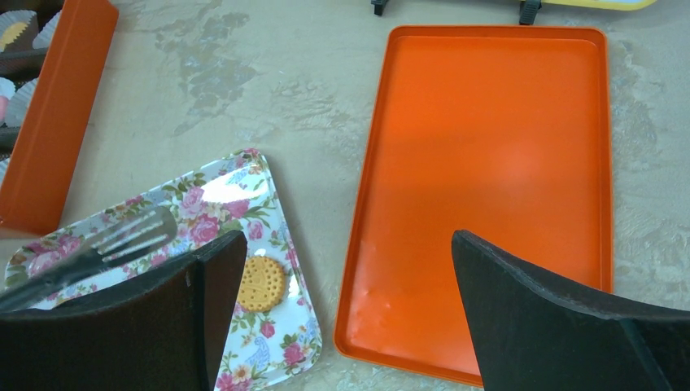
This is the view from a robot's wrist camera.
**Question:** For a viewer looking at a mirror reflection of this photo, which item sits on the left-hand side, the orange lid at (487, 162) or the yellow patterned cookie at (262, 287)?
**Answer:** The orange lid.

**Question:** Reading the image from its right edge, does the yellow patterned cookie come later than the orange lid?
**Answer:** Yes.

